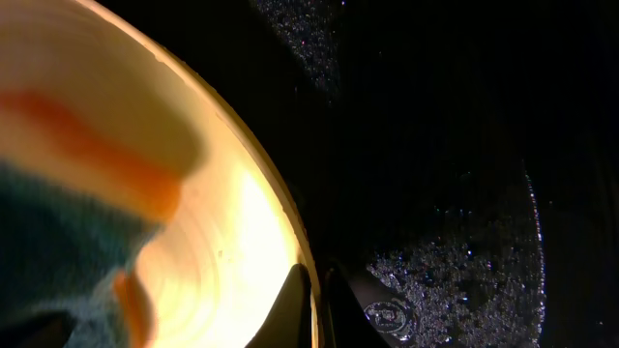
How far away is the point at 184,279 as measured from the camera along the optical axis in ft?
0.361

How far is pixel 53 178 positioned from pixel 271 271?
7.9 centimetres

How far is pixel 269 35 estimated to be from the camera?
0.076 metres

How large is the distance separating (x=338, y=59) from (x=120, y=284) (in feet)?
0.364

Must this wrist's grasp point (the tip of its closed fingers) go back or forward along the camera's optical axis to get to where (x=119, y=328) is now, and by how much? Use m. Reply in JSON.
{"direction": "forward", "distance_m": 0.027}

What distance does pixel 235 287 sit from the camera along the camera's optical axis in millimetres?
106

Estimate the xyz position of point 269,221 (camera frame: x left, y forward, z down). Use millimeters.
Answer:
(11, 93, 15)

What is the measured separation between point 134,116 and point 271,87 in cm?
4.3

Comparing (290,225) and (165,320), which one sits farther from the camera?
(165,320)

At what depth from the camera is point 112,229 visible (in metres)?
0.107

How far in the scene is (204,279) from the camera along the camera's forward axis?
108 millimetres

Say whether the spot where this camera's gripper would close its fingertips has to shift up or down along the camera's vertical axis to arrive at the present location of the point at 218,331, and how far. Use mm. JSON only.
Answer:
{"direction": "down", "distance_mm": 23}

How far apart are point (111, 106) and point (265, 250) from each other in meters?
0.063

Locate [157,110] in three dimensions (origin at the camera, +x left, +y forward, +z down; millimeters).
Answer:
(43, 89, -18)

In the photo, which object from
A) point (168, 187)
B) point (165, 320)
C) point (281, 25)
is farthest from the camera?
point (165, 320)

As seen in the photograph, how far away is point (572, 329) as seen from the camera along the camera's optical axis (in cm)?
8.9

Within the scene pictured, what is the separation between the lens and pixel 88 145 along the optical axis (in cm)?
9.8

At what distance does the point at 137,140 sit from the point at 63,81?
0.028 m

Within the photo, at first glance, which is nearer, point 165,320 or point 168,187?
point 168,187

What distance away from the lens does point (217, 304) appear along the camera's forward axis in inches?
4.34

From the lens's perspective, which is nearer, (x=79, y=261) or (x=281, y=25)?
(x=281, y=25)

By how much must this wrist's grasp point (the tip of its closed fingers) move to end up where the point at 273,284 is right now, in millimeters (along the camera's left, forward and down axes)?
(11, 6, 1)

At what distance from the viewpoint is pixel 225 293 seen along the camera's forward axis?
0.107 m

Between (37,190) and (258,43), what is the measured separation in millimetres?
94

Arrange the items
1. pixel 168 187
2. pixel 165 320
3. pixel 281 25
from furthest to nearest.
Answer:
pixel 165 320
pixel 168 187
pixel 281 25

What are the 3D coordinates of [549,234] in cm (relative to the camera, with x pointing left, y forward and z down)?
(-6.3, 8.1, 1.6)

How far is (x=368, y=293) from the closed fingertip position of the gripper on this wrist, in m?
0.020
